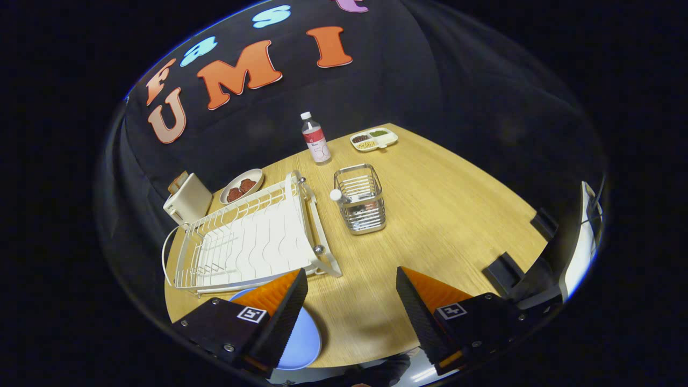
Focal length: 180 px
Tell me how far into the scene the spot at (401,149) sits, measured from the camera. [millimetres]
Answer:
490 mm.
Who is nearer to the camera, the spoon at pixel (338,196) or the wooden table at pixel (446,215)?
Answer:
The closer one is the spoon.
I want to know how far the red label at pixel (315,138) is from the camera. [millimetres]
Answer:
That's 461 mm.
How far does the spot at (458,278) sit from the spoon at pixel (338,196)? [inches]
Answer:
It's about 7.7 in.
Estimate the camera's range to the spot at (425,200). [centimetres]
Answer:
It's roughly 30.7 cm from the lens.
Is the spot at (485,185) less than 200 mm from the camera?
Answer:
nope
